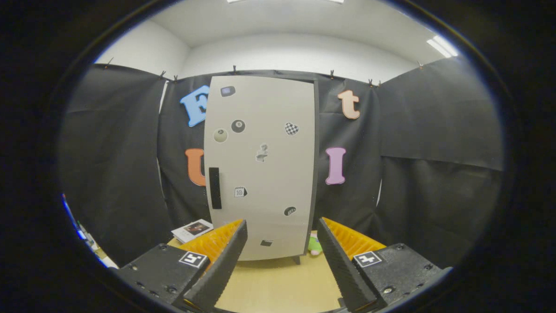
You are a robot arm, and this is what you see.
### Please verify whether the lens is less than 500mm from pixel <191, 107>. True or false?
False.

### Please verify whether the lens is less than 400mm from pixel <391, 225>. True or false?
False.

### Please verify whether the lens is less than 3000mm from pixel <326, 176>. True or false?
True.

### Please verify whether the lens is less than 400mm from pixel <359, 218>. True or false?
False.

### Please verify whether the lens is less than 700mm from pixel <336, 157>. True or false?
False.

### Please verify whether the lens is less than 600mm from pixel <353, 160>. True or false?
False.

